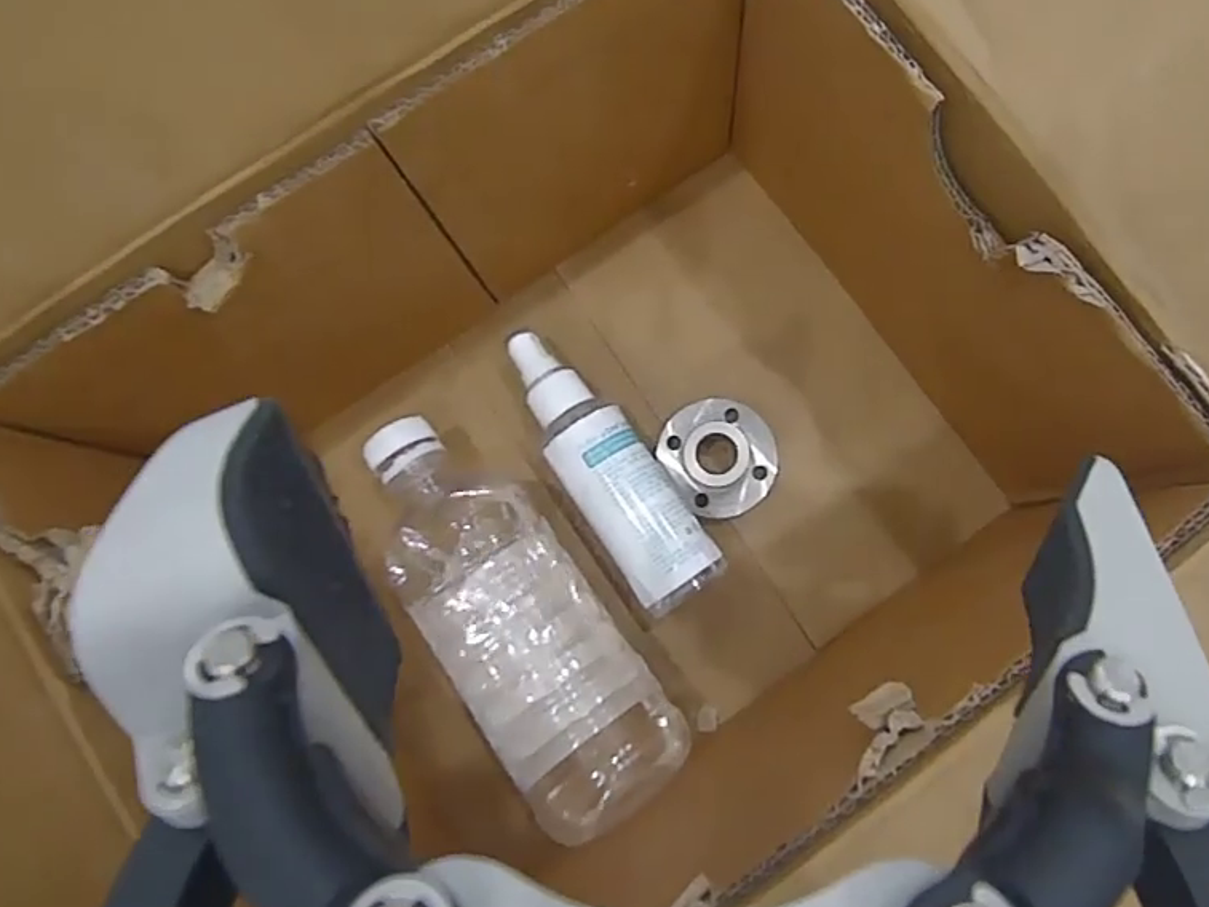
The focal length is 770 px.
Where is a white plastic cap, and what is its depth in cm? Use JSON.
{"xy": [559, 387], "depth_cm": 33.8}
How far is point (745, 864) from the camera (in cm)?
19.8
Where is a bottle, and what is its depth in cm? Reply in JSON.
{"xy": [566, 703], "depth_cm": 30.1}
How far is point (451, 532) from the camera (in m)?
0.316
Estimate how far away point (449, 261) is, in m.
0.316
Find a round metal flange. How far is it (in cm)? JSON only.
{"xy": [714, 446], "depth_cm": 35.9}
